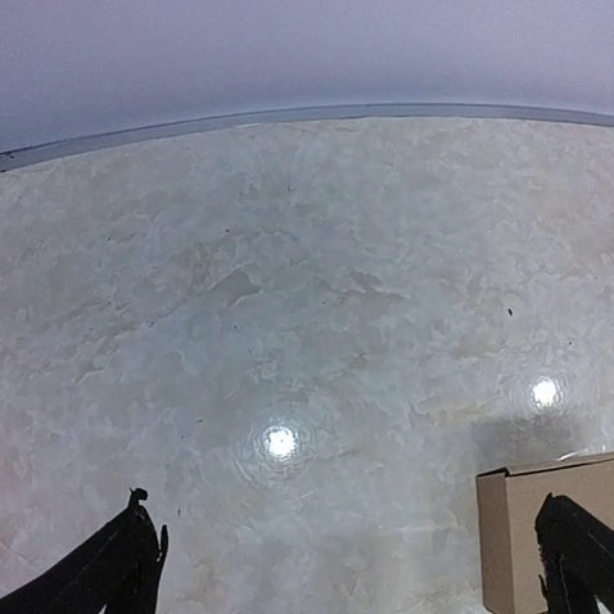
the box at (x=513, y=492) separation from fingertips: 22.1cm
